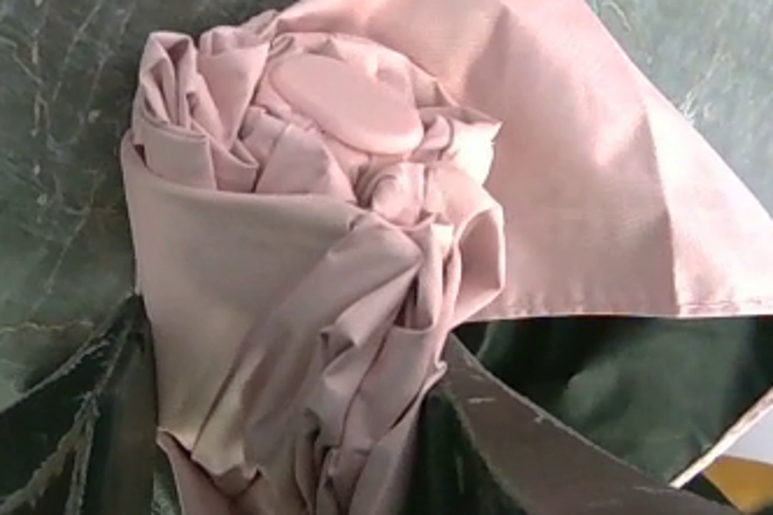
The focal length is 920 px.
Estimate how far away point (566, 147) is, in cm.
13.4
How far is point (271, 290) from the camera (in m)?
0.115
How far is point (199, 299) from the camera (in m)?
0.119
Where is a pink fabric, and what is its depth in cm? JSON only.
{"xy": [469, 161], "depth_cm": 13.1}
